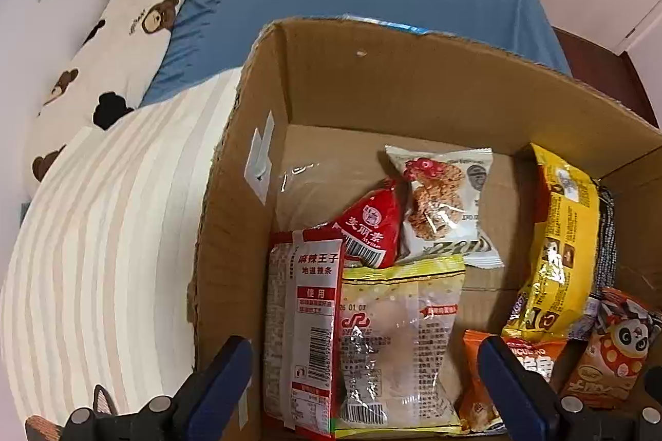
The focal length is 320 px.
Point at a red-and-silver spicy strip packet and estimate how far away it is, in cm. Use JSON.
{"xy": [303, 339], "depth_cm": 18.3}
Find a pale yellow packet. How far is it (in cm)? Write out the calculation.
Location: (400, 344)
Edges: (340, 346), (448, 347)
Span in pixels = sqrt((448 - 340)**2 + (347 - 346)**2) = 108 px
Real span ~ 6.3 cm
Depth = focal length * real span / span in pixels = 320 * 6.3 / 108 = 18.7 cm
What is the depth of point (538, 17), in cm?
66.6
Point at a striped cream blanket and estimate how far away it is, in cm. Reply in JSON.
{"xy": [105, 236], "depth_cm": 19.9}
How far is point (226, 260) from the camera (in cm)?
13.6
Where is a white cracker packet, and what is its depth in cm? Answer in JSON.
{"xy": [441, 205], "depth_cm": 19.9}
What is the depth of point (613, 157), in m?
0.216
